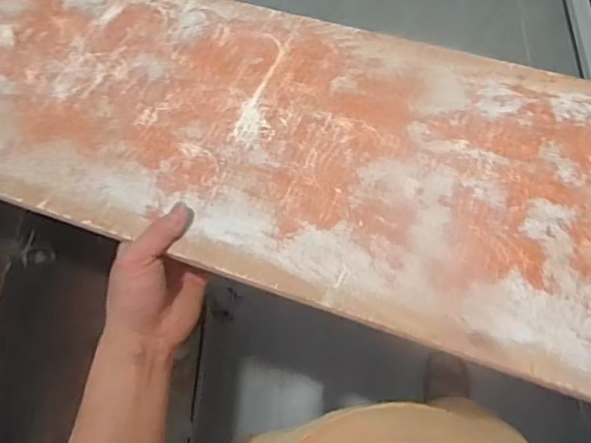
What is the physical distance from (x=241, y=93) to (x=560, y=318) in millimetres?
366

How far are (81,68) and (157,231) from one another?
246mm

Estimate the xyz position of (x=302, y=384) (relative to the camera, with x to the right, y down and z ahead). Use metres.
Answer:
(0.029, 0.416, 1.508)

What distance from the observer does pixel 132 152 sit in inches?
22.10

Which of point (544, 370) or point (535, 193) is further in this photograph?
point (535, 193)

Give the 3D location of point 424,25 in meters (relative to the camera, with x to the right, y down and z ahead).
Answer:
(0.445, -0.672, 1.844)

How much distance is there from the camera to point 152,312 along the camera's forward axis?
0.499 metres

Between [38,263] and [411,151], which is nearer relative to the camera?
[411,151]

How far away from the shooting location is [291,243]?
491 millimetres

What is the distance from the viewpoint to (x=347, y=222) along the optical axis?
0.492 meters

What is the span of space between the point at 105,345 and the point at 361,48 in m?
0.371

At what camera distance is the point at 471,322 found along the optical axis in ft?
1.429

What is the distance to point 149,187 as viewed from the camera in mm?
539

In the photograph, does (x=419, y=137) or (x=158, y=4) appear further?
(x=158, y=4)

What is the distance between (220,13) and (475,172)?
34.2 centimetres

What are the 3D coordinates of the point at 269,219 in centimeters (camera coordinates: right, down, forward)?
(-2.0, -0.3, 50.6)

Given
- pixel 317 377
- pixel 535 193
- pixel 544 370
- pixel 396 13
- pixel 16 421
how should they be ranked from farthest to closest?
1. pixel 396 13
2. pixel 317 377
3. pixel 16 421
4. pixel 535 193
5. pixel 544 370

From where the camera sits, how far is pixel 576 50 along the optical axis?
162.3cm

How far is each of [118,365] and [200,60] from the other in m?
0.313

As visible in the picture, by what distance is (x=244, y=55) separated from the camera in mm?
601

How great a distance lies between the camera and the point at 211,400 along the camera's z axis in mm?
1379

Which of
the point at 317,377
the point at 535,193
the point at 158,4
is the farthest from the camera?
the point at 317,377

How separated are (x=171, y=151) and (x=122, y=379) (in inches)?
8.18
